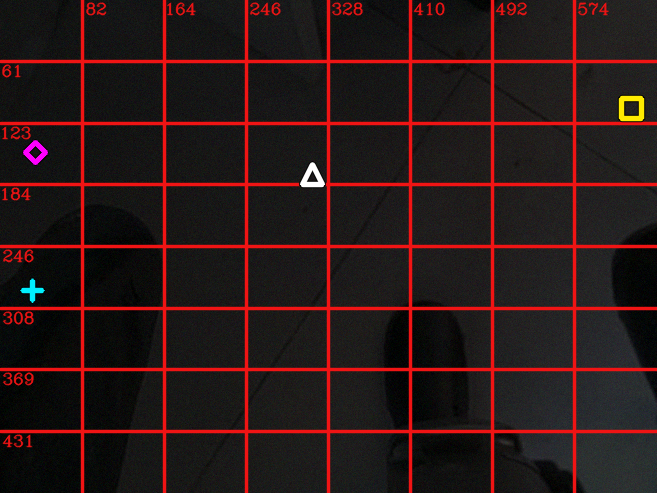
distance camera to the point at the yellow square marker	24.8 inches
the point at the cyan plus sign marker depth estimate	3.0 inches
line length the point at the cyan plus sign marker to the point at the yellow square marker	25.1 inches
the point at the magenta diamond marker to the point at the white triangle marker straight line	9.8 inches
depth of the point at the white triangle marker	25.5 inches
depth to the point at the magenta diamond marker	26.2 inches
